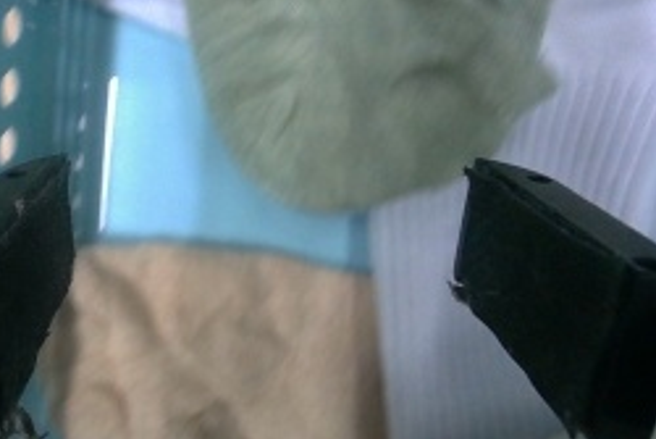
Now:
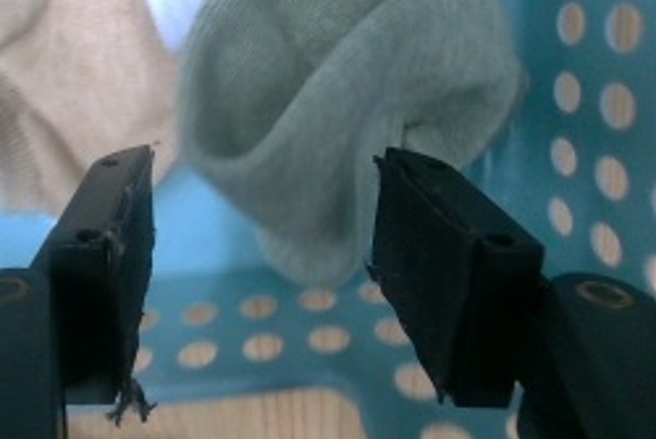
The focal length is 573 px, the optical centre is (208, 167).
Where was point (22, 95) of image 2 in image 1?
[238, 423]
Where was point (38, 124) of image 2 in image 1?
out of view
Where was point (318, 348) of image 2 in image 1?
out of view
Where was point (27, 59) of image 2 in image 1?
[252, 395]
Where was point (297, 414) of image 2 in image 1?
out of view
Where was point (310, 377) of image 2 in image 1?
out of view
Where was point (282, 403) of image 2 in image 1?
out of view
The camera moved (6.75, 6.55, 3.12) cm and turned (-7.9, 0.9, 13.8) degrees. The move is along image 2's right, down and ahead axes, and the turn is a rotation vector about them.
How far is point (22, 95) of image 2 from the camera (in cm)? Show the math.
Same point in image 1: (238, 423)
Lens distortion: small
Without the rotation = (238, 423) rotated by (7.9, -0.9, -13.8) degrees = (276, 321)
Disparity in x = 276 − 22 = 254 px
Pixels from centre = 276 − 208 = 68 px
Depth = (focal length × move right − pixels from centre × move ahead) / disparity = (573 × 6.75 − 68 × 3.12) / 254 = (3867.75 − 212.16) / 254 = 3655.59 / 254 = 14.4 cm
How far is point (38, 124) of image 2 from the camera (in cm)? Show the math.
Same point in image 1: out of view, so can't triangulate
Depth by eye ≈ 14.6 cm
